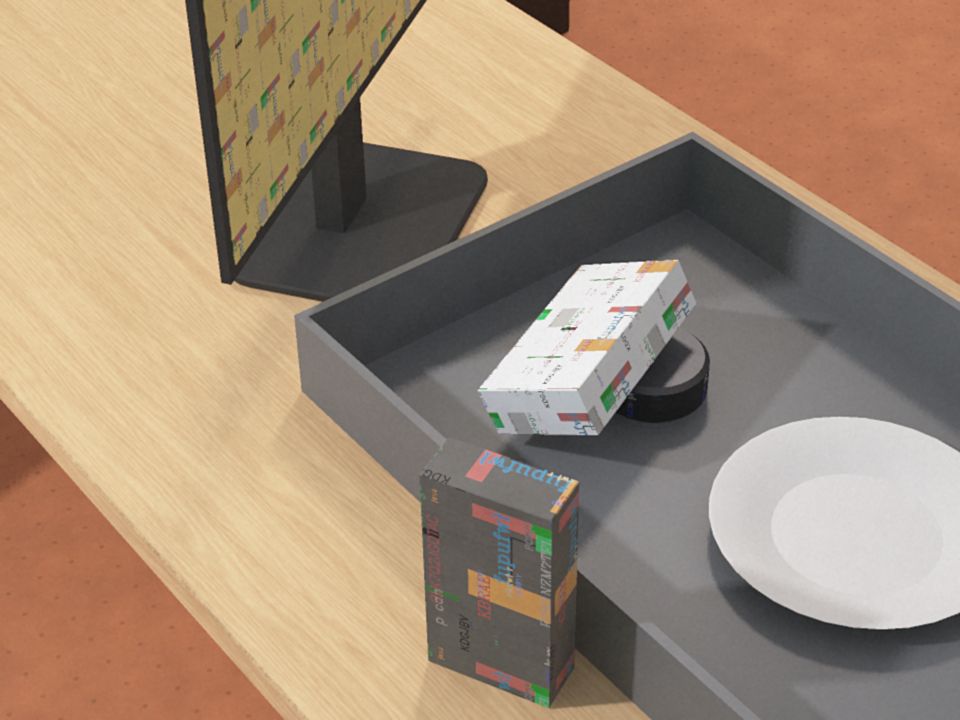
The maximum extent of the box at (588, 349) is roughly 0.17 meters.
The camera is separated from the plate by 1.34 meters.
The depth of the monitor is 1.42 meters.
In camera coordinates, the box at (588, 349) has a depth of 1.36 meters.
